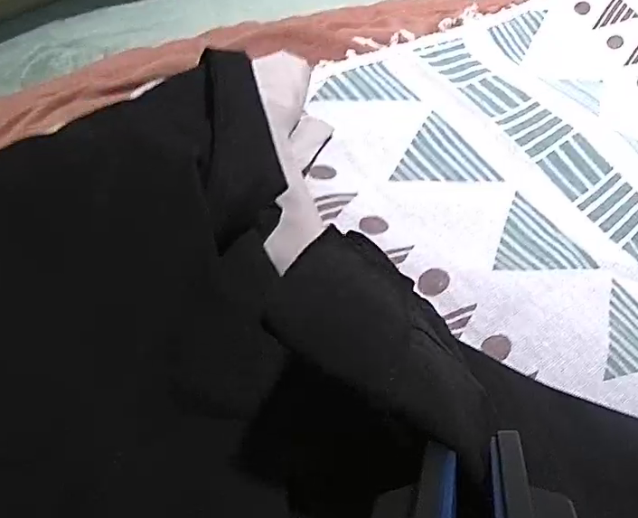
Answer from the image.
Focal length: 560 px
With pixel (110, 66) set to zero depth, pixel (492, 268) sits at -7 centimeters.
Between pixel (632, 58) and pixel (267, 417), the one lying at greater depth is pixel (632, 58).
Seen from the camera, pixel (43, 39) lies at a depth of 38 centimeters.
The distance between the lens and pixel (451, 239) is 30 centimeters.
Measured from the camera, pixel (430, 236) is 30 centimeters away.
